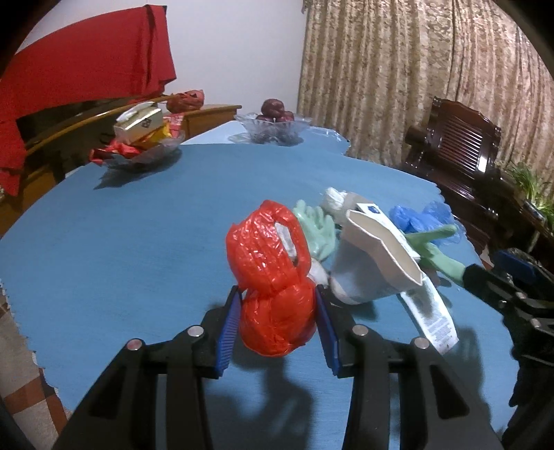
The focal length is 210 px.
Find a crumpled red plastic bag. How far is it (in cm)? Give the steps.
Pixel: (267, 249)
Opposite edges: (237, 284), (308, 272)
Size in pixels = sqrt((308 - 237)^2 + (284 - 272)^2) = 72 px
True size: about 4.0 cm
Distance = focal length * true size / size in pixels = 210 * 4.0 / 72 = 11.7 cm
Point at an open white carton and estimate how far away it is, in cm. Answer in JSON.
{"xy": [377, 256], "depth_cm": 16.0}
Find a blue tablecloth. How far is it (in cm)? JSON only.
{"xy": [139, 242], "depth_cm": 26.0}
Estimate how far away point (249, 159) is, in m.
0.507
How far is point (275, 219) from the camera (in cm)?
11.2
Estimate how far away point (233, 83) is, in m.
1.542
